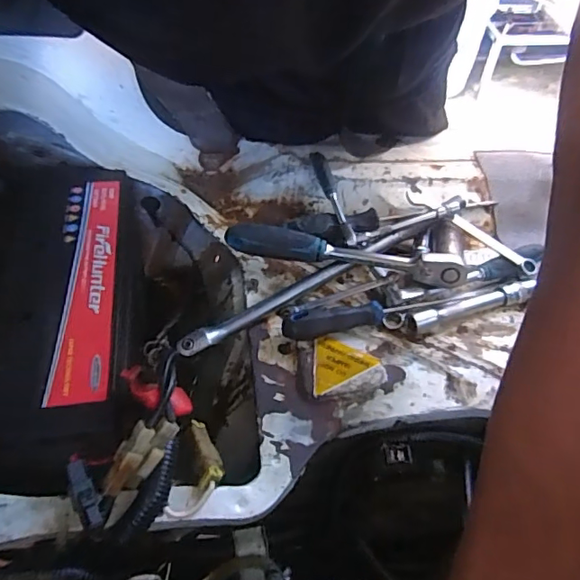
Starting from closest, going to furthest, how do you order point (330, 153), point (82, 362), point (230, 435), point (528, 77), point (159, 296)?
1. point (82, 362)
2. point (230, 435)
3. point (330, 153)
4. point (159, 296)
5. point (528, 77)

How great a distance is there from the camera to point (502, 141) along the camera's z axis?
234.1 centimetres

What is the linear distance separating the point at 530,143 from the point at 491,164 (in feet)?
6.227

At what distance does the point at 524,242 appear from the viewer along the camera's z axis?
0.608m

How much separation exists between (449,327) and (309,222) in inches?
7.36

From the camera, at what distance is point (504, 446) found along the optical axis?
0.732ft

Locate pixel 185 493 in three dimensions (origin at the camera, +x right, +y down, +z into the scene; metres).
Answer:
(-0.077, 0.149, 0.380)

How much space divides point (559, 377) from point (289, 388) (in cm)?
30.3

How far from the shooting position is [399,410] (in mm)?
449

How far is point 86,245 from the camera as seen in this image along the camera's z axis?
0.474 meters

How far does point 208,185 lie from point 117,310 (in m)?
0.273

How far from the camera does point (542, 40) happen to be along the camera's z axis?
2.069 meters

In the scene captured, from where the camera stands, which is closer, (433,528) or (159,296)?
(433,528)

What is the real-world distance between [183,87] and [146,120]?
8.2 centimetres

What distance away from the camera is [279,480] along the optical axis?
41.2 cm

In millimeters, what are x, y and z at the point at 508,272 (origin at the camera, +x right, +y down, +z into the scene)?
(237, -19, 560)

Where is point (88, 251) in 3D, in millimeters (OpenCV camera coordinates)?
(-183, -35, 469)

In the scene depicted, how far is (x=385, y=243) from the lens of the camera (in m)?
0.556

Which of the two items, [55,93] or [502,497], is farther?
[55,93]

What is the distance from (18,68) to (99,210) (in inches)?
6.46

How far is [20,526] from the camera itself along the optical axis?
346mm

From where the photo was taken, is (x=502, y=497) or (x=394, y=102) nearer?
(x=502, y=497)

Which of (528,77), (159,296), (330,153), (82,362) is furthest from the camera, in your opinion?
(528,77)
